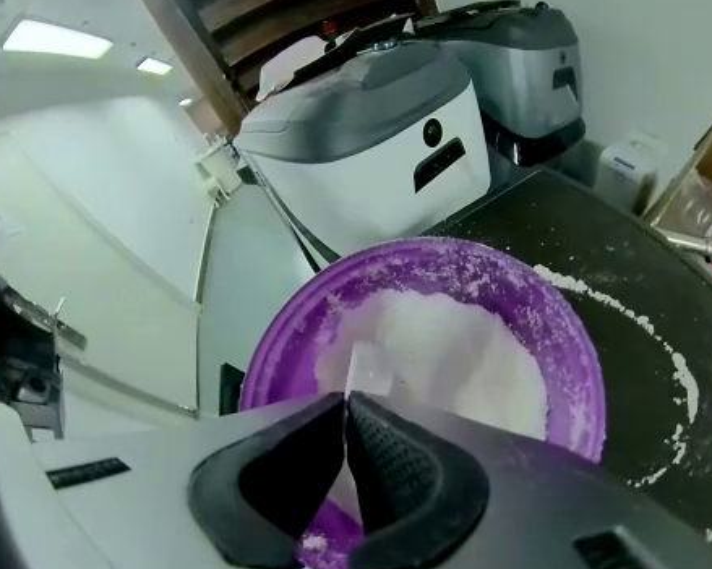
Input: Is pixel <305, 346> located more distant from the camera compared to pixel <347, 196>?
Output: No
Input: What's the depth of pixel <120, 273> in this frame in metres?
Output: 1.343 m
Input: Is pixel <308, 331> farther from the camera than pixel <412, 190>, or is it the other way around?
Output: Pixel <412, 190>
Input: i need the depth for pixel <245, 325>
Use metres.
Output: 1.746 m
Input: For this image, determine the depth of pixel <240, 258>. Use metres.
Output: 2.328 m
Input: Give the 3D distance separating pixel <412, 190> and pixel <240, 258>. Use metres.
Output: 2.267 m
